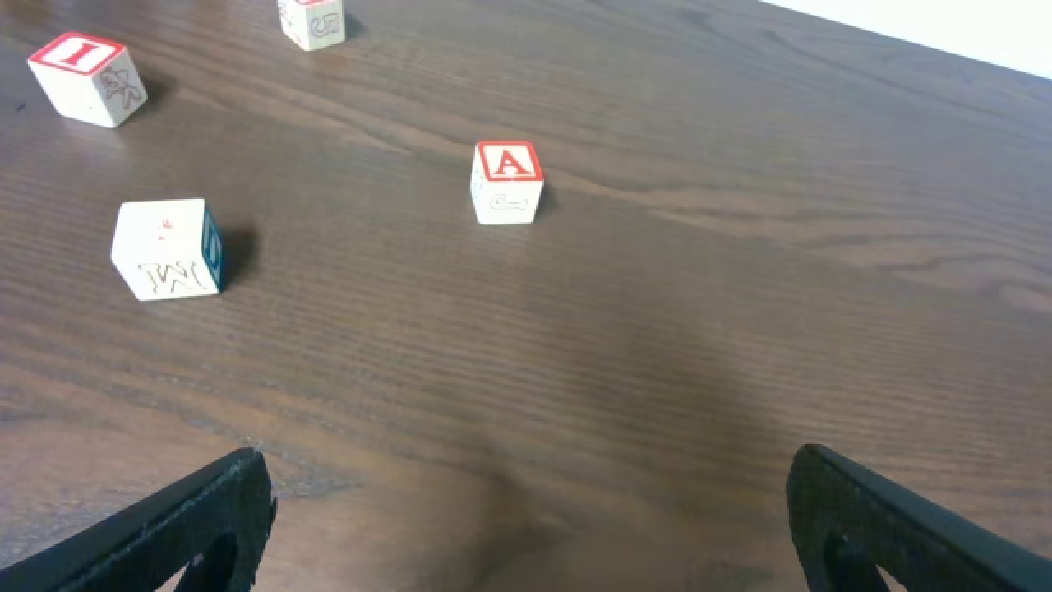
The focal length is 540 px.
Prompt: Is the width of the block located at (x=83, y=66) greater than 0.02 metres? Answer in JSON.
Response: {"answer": true}

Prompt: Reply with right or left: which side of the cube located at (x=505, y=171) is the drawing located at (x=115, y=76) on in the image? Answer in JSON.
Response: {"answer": "left"}

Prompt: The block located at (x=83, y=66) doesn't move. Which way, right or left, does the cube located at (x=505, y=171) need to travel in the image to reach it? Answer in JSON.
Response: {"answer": "left"}

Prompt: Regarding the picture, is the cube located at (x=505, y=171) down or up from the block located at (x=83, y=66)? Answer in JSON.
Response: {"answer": "down"}

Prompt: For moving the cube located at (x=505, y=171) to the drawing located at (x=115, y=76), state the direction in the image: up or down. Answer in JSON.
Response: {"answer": "up"}

